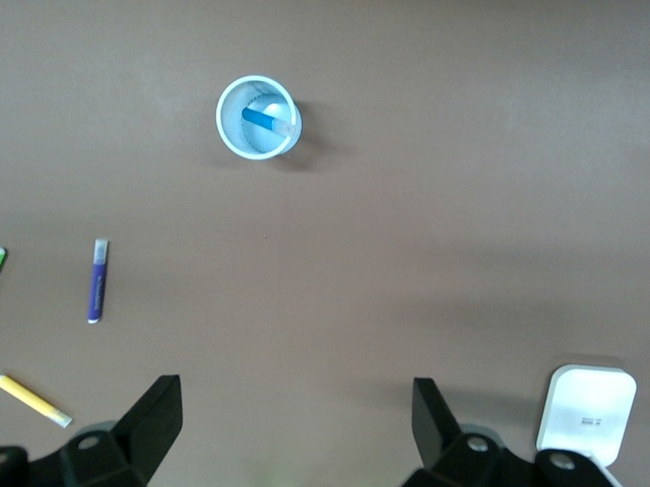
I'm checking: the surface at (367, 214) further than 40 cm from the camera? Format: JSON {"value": true}
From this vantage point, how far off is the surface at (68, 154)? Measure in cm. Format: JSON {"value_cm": 54.8}
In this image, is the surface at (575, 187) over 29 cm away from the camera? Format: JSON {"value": true}
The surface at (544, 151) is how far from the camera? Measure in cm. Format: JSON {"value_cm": 52.7}
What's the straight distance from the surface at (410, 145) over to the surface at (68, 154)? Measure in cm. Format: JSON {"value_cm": 47.7}
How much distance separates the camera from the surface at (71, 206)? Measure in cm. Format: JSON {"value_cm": 56.3}
